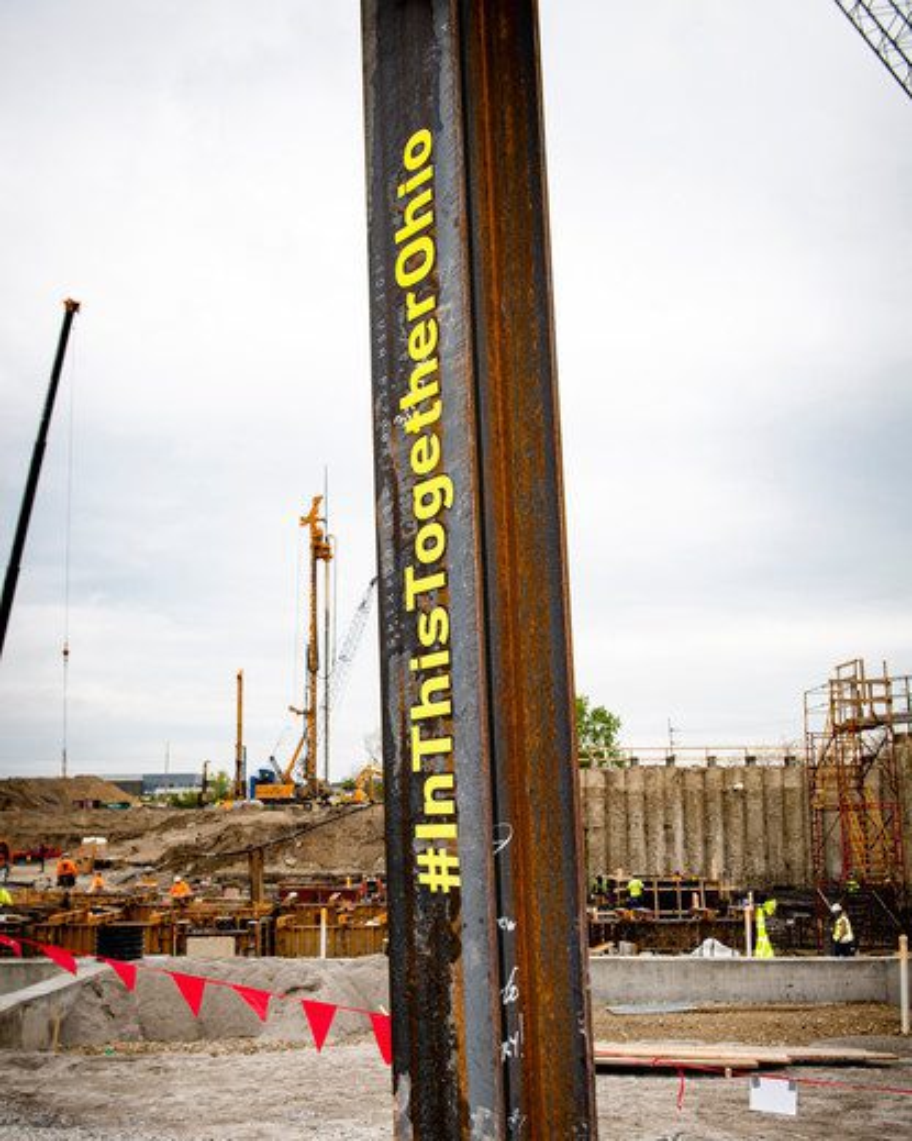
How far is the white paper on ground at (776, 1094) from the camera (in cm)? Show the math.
Opposite edges: (748, 1097), (798, 1097)
Physical span ≈ 34.3 cm
Apparent span = 798 − 748 = 50 px
Focal length ≈ 1070 px
Depth = focal length × physical span ÷ apparent span = 1070 × 34.3 ÷ 50 = 734.0 cm
